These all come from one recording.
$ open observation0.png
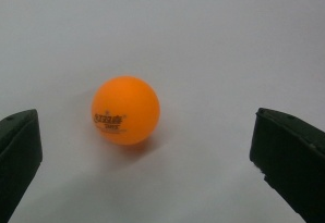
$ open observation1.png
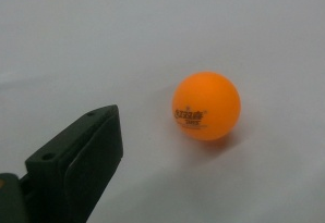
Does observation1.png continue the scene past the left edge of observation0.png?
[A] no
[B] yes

B

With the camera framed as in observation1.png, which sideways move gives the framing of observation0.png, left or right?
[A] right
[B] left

A

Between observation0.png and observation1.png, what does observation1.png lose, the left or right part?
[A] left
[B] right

B

